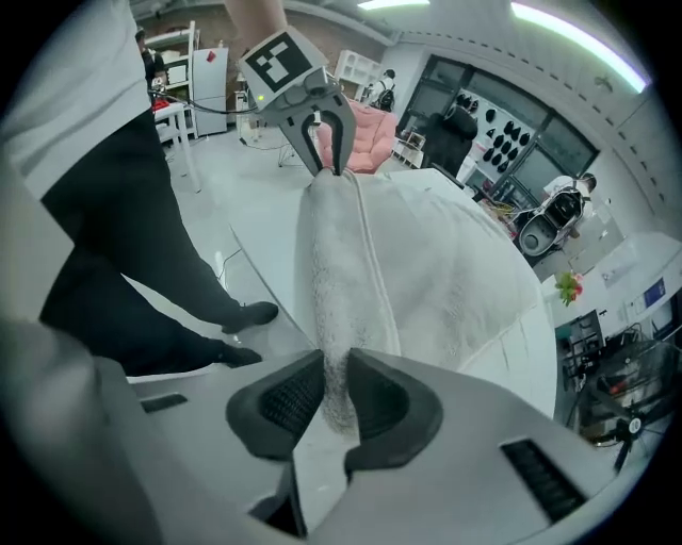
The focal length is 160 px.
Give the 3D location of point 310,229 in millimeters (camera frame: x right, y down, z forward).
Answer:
(-31, -43, 168)

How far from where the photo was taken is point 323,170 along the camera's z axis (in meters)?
0.22

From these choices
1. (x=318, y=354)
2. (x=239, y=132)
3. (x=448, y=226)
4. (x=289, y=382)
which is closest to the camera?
(x=289, y=382)

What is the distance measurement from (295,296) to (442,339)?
0.477ft

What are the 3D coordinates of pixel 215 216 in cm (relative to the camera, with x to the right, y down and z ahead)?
(-99.8, -42.9, 107.7)

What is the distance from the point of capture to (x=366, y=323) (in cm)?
12.4

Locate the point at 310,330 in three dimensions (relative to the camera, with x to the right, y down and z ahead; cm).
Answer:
(-2.3, 4.8, 12.1)

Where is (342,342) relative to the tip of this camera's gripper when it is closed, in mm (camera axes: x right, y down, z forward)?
(9, 2, 8)

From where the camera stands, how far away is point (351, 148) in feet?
0.65

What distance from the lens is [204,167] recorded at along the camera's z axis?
137.3 cm

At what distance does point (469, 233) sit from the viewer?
0.931 feet

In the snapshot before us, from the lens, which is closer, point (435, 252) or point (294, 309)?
point (294, 309)

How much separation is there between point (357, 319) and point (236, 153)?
257.9 centimetres

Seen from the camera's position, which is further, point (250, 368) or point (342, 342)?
point (342, 342)

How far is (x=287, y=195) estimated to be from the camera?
0.19m

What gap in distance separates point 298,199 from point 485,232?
46.7 cm

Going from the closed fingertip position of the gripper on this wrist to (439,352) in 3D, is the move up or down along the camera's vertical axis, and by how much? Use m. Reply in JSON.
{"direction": "down", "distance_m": 0.026}

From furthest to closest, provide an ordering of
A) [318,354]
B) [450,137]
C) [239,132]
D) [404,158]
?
[404,158]
[239,132]
[450,137]
[318,354]

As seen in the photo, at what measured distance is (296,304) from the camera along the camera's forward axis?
0.403 feet

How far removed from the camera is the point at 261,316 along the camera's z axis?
77.3 cm

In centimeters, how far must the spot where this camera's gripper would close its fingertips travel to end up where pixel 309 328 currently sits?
2.2

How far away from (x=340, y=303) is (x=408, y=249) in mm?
117

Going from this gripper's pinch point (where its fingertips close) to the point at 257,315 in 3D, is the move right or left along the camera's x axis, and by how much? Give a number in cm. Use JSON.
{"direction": "left", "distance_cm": 41.5}

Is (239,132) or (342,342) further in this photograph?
(239,132)

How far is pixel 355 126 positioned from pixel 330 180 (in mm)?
86

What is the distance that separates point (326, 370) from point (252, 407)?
68mm

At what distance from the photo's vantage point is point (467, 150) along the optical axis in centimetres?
89.4
